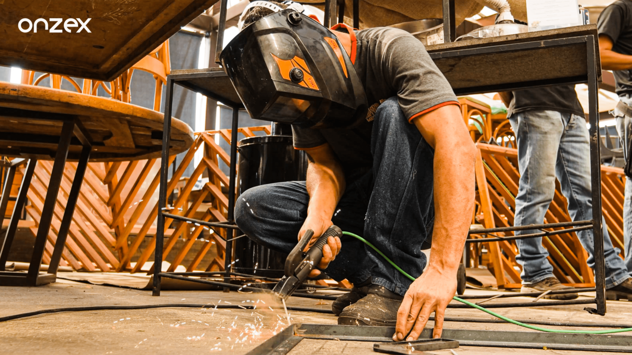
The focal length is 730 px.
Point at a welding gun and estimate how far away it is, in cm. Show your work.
Location: (302, 262)
Edges: (276, 295), (331, 226)
Span in the image = sqrt((331 - 276)^2 + (295 - 226)^2) = 88 px
Physical span: about 18.9 cm
Depth = focal length * physical span / span in the image = 730 * 18.9 / 88 = 156.8 cm
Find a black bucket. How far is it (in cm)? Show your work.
Location: (259, 173)
Edges: (255, 274), (276, 127)
Span in the image = sqrt((276 - 255)^2 + (274 - 127)^2) = 148 px
Physical span: about 54.8 cm
Depth = focal length * physical span / span in the image = 730 * 54.8 / 148 = 270.3 cm
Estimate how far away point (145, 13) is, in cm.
167.4
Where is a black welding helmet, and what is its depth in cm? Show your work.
Location: (294, 72)
Edges: (232, 39), (365, 112)
Span in the image = sqrt((365 - 232)^2 + (112 - 39)^2) = 152 px
Physical span: about 33.7 cm
Depth = focal length * physical span / span in the image = 730 * 33.7 / 152 = 161.8 cm
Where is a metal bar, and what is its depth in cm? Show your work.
Location: (595, 177)
Edges: (590, 36), (601, 314)
Span in the image = sqrt((601 - 590)^2 + (314 - 36)^2) = 278 px
Physical span: about 74.3 cm
Depth = focal length * physical span / span in the image = 730 * 74.3 / 278 = 195.1 cm
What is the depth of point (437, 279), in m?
1.448
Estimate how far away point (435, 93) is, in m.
1.568
